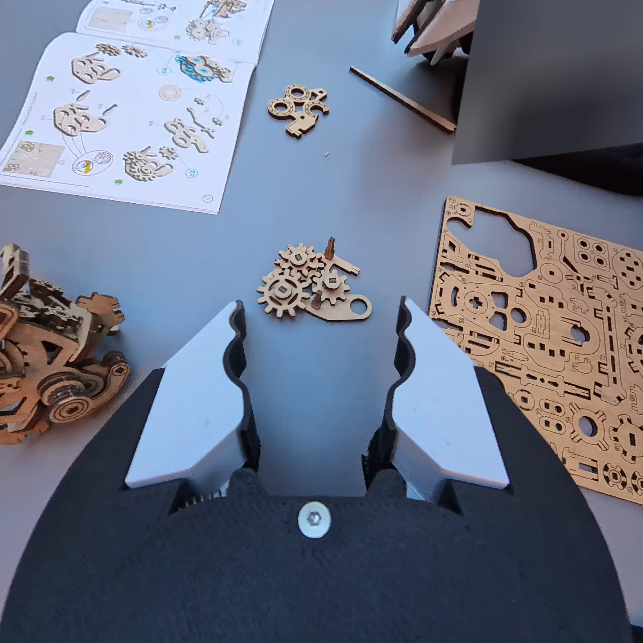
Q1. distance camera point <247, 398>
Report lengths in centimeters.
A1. 7.9cm

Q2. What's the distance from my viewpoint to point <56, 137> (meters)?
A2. 0.188m

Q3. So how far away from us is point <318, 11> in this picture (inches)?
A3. 10.6in

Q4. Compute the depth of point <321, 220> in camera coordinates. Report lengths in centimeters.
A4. 18.6cm

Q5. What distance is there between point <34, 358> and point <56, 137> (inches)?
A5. 6.8in

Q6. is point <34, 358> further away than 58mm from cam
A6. yes

